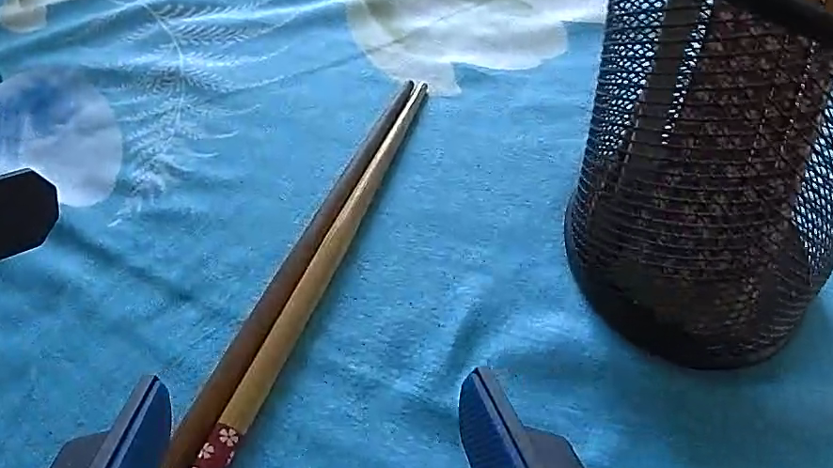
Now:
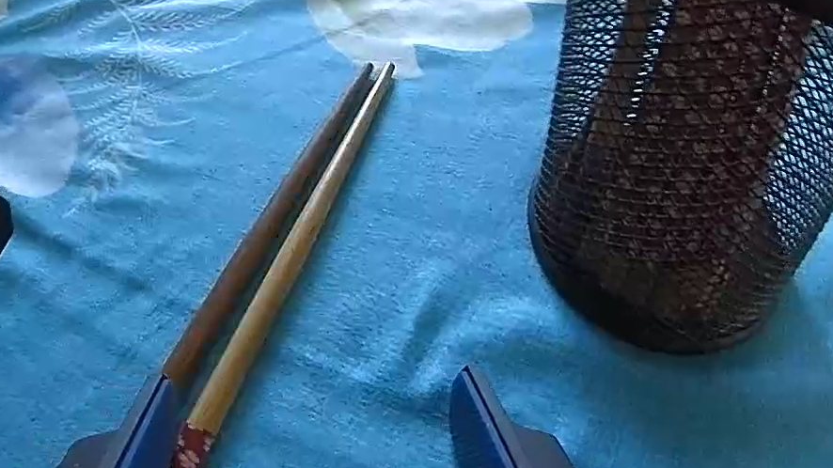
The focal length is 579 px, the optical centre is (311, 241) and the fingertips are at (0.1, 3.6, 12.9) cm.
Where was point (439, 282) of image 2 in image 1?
[478, 297]
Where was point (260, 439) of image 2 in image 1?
[302, 445]
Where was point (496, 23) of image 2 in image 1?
[532, 42]
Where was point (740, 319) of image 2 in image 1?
[767, 336]
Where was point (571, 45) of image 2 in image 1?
[609, 70]
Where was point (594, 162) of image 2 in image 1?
[629, 182]
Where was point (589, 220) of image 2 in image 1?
[624, 239]
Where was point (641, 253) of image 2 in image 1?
[674, 271]
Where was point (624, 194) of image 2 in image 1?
[659, 214]
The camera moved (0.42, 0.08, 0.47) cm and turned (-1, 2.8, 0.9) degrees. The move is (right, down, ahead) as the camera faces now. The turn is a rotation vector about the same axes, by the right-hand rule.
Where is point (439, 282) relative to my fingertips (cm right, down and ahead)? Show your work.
Same point in image 1: (478, 297)
Lens distortion: small
Corrected for the turn = (478, 297) rotated by (1, -2.8, -0.9) degrees = (448, 284)
Disparity in x = 448 - 439 = 9 px, too small to triangulate
Depth: about 14.7 cm
Right of the camera = (x - centre x) * depth / focal length = (439 - 311) * 14.7 / 579 = 3.2 cm
Down from the camera = (y - centre y) * depth / focal length = (282 - 241) * 14.7 / 579 = 1.0 cm
From the fingertips = (right, down, depth) - fingertips = (3.2, 1.0, 14.7) - (0.1, 3.6, 12.9) = (3.1, -2.6, 1.8) cm
Between the fingers? no
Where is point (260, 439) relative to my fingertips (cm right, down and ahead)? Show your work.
Same point in image 1: (302, 445)
Lens distortion: too large to triangulate
Depth: about 12.6 cm
Right of the camera: about -1.1 cm
Down from the camera: about 4.5 cm
From the fingertips = (right, down, depth) - fingertips = (-1.1, 4.5, 12.6) - (0.1, 3.6, 12.9) = (-1.2, 0.9, -0.3) cm
Between the fingers? yes
